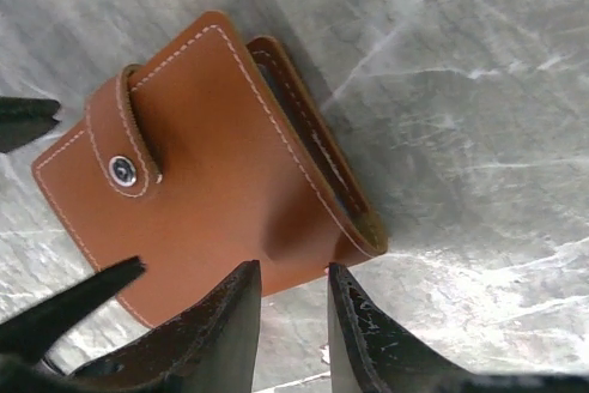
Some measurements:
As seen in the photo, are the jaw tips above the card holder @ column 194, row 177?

No.

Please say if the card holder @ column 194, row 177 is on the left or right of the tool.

I'm going with left.

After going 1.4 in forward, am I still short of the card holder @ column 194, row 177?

No

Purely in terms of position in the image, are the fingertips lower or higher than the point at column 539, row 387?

In the image, the fingertips appear higher than the point at column 539, row 387.

